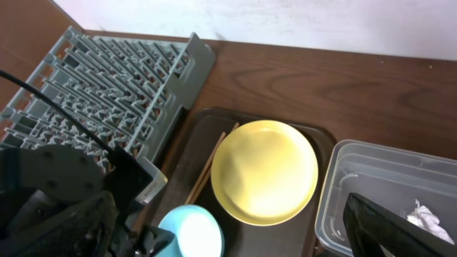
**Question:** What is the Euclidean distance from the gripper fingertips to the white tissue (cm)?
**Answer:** 34 centimetres

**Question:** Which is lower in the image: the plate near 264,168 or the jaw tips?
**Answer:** the jaw tips

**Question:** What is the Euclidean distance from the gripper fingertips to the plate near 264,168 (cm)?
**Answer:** 33 centimetres

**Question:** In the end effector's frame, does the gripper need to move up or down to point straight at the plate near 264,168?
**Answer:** down

